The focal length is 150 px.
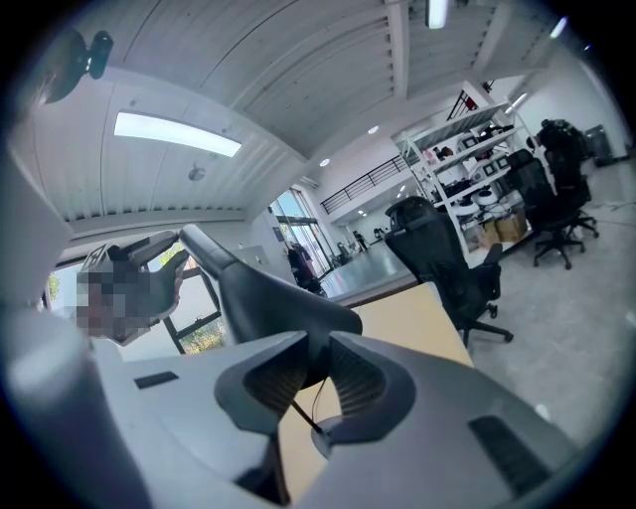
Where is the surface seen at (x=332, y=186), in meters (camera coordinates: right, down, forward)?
(0.410, -2.298, 4.484)

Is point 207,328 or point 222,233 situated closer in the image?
point 207,328

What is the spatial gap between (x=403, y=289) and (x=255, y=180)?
111.29 inches

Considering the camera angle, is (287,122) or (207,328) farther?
(207,328)

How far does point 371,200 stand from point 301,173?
9.359 feet

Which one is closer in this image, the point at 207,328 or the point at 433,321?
the point at 433,321

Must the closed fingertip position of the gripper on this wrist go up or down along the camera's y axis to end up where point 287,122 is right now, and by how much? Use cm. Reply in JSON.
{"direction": "up", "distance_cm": 173.2}

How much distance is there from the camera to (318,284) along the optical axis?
127.99 inches

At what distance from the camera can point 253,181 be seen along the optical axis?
227.2 centimetres

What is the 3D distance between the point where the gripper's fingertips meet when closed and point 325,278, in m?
4.701

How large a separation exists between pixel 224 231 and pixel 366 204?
4024 mm

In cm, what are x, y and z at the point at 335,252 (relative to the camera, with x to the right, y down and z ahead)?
(51.3, -20.9, 480.5)

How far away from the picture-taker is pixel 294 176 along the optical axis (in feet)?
7.701

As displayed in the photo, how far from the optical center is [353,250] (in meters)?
5.053

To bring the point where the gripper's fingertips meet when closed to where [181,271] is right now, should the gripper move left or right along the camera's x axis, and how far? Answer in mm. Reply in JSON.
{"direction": "left", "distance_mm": 238}

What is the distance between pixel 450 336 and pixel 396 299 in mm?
363

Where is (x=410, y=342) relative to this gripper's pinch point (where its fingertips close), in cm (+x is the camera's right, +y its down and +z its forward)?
(27.1, 19.0, 25.4)

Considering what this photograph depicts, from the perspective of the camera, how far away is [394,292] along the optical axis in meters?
1.820

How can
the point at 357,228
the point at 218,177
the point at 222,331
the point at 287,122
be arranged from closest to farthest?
1. the point at 287,122
2. the point at 218,177
3. the point at 222,331
4. the point at 357,228

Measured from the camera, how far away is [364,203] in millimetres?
4451

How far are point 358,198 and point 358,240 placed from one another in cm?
136.6

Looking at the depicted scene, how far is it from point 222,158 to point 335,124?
1.671m

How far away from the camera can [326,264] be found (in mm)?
4797

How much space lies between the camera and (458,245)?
0.520m

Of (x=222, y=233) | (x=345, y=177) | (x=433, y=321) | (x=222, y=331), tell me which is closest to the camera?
(x=433, y=321)

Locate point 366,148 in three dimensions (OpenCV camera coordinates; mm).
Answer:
(1439, -3392, 3901)

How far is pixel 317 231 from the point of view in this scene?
4.942 m
